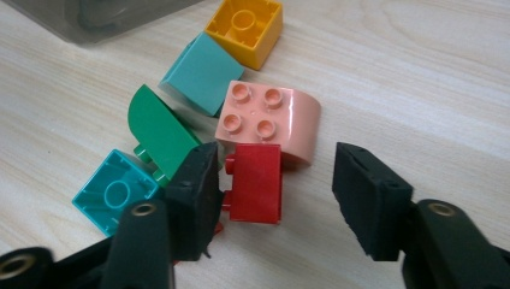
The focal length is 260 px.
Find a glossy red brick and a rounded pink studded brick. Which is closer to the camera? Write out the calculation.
Glossy red brick: pixel (256, 183), depth ~ 9.3 cm
Rounded pink studded brick: pixel (268, 124), depth ~ 12.1 cm
Depths: 9.3 < 12.1
Closer to the camera: glossy red brick
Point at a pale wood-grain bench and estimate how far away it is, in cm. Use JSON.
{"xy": [422, 90], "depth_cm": 13.8}
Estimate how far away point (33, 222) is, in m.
0.148
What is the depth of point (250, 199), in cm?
9.2
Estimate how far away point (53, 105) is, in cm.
16.8
